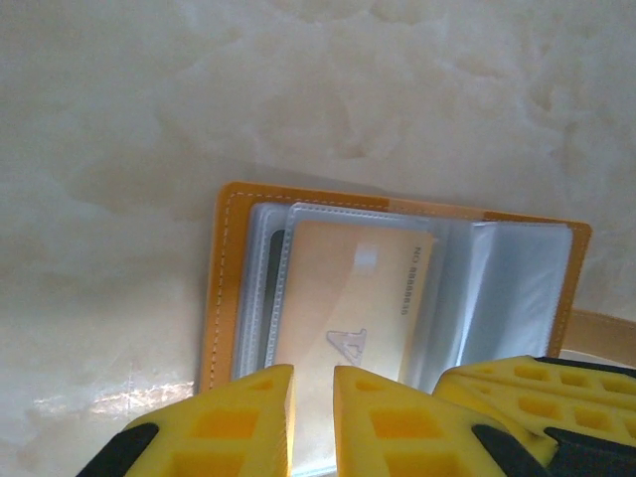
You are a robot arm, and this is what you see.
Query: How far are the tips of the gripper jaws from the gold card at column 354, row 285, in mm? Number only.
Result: 41
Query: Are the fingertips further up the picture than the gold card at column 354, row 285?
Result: no
